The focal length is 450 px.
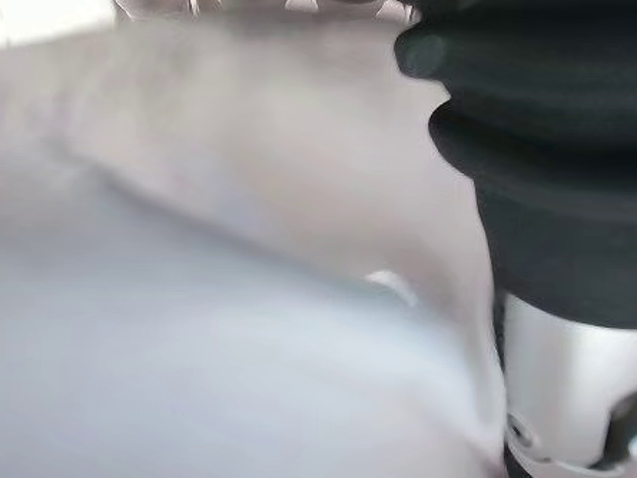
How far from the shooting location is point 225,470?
0.344 feet

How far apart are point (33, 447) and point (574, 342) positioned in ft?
0.39

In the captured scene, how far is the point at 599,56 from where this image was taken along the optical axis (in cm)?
4.3

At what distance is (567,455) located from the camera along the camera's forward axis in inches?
3.71

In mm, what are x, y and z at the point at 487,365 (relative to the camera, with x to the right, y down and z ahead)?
(42, 31, 115)

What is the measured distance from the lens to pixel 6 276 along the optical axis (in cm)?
12.4

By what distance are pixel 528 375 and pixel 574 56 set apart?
6.0 centimetres

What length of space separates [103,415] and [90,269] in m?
0.04

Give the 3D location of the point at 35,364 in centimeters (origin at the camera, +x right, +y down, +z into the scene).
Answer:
(-7.4, 3.3, 11.3)

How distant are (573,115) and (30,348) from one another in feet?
0.42

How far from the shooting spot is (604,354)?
0.241 feet

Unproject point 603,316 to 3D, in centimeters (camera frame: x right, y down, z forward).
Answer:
(4.1, 1.1, 6.7)

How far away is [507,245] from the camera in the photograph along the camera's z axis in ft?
0.22

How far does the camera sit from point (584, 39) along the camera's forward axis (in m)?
0.04

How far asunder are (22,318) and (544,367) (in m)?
0.13

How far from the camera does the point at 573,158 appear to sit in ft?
0.16

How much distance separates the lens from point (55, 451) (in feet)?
0.34

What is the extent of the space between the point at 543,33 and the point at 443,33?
0.01 m
